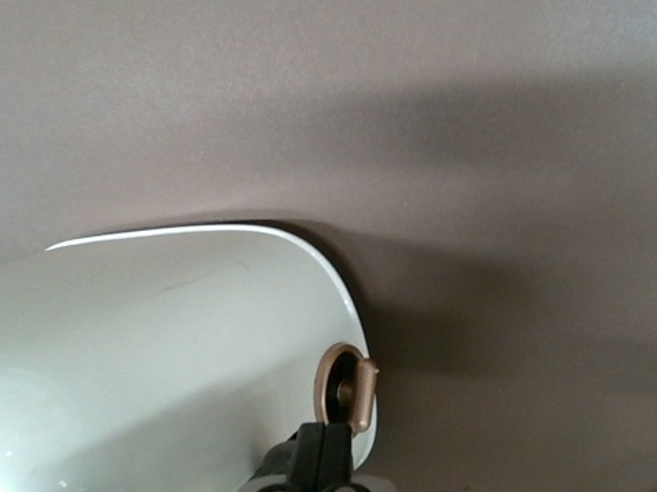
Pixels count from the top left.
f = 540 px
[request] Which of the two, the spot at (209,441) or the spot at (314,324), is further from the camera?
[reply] the spot at (314,324)
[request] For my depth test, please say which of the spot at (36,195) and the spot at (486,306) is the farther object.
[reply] My answer is the spot at (36,195).
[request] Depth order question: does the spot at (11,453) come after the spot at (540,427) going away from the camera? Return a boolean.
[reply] false
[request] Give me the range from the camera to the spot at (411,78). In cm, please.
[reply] The depth is 21.1 centimeters.
